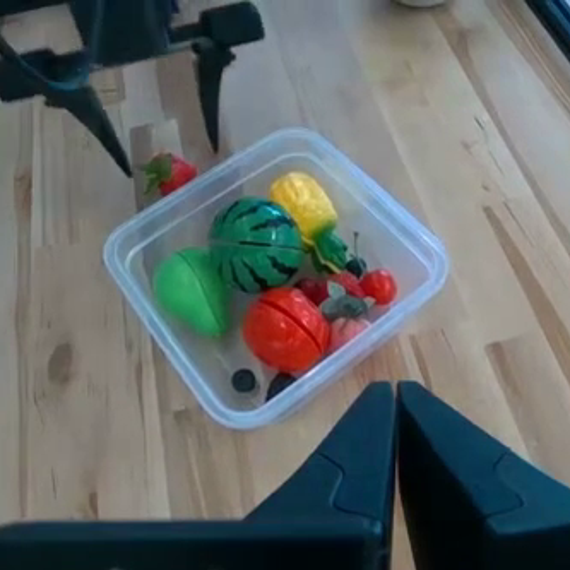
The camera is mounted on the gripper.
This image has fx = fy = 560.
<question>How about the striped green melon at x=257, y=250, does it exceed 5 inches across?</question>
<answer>no</answer>
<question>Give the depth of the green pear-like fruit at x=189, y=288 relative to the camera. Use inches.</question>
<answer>About 14.6 inches.</answer>
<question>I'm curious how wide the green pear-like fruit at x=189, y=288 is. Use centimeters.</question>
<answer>Somewhere near 4.1 centimeters.</answer>
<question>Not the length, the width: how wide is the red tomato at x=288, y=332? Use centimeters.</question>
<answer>About 5.3 centimeters, judging by the image.</answer>
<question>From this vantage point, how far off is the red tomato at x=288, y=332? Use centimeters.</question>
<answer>It's about 34.6 centimeters away.</answer>
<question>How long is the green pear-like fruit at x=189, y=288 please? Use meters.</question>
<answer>It measures roughly 0.063 meters.</answer>
